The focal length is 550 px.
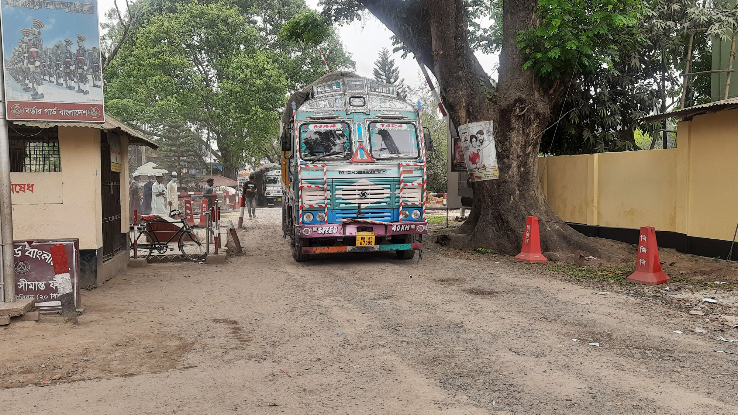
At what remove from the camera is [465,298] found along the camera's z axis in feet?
25.1

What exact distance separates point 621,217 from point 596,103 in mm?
4295

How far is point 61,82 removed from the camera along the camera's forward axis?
22.4ft

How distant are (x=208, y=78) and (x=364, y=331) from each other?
34.1 m

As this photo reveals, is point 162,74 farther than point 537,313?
Yes

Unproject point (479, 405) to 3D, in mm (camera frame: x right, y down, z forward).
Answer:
(796, 1423, 3973)

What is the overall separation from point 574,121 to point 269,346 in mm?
11799

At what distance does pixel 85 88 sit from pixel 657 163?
10.7m

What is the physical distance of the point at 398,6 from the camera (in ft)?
47.9

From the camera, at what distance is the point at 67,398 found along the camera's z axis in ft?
13.8

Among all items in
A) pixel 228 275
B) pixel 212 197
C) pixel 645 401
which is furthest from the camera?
pixel 212 197

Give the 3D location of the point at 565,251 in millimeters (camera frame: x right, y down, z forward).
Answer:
(4013, 891, 11320)

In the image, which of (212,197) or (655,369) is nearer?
(655,369)

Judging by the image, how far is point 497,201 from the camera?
1249 centimetres

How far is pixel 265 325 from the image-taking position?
644cm

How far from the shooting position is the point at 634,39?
12.5 metres

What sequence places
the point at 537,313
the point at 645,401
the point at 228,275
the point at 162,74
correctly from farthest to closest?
the point at 162,74
the point at 228,275
the point at 537,313
the point at 645,401

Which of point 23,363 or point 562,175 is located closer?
point 23,363

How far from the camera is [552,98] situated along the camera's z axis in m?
12.6

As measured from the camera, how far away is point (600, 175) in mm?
13156

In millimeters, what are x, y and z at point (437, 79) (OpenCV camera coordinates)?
(1664, -3087, 13375)

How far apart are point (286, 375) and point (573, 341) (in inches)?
113

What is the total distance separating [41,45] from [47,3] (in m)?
0.54
